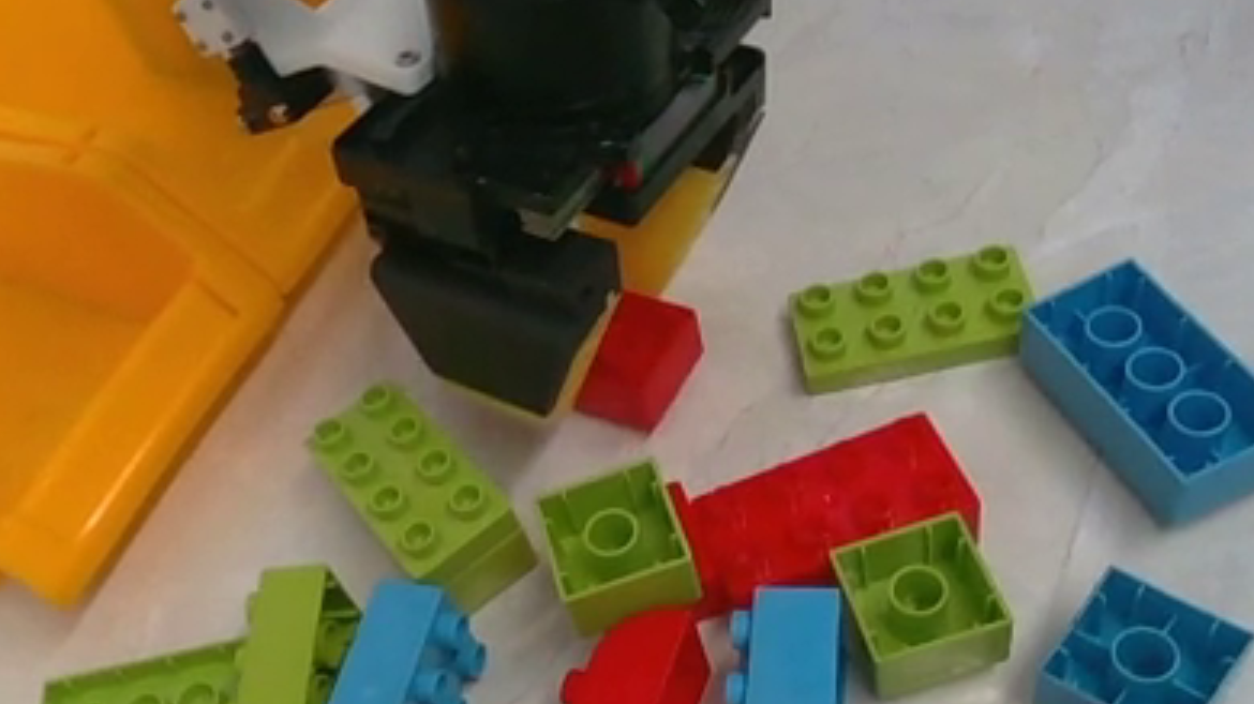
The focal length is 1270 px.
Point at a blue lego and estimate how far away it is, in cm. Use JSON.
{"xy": [1149, 384], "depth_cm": 31.2}
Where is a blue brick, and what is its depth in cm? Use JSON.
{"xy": [1143, 663], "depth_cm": 27.2}
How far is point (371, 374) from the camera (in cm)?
40.9
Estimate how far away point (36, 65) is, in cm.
49.3
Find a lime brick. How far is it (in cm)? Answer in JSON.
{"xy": [940, 316], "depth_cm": 34.5}
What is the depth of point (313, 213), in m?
0.41
